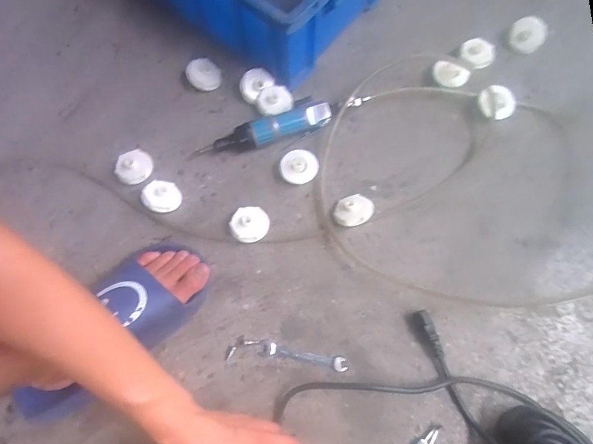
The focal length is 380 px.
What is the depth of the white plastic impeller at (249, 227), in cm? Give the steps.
Edges: (228, 225), (270, 225)
Real span across the view ≈ 6.0 cm
Span in the image = 270 - 228 = 42 px
Depth = focal length × real span / span in the image = 380 × 6.0 / 42 = 54.3 cm
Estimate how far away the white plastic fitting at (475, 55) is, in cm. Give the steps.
Edges: (459, 53), (495, 53)
Real span across the view ≈ 6.0 cm
Span in the image = 495 - 459 = 36 px
Depth = focal length × real span / span in the image = 380 × 6.0 / 36 = 63.3 cm
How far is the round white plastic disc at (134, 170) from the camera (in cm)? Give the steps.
Edges: (114, 167), (154, 167)
Real span across the view ≈ 6.1 cm
Span in the image = 154 - 114 = 40 px
Depth = focal length × real span / span in the image = 380 × 6.1 / 40 = 58.0 cm
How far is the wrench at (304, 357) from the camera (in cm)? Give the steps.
Edges: (260, 346), (348, 366)
Real span across the view ≈ 12.0 cm
Span in the image = √((348 - 260)² + (366 - 346)²) = 90 px
Depth = focal length × real span / span in the image = 380 × 12.0 / 90 = 50.7 cm
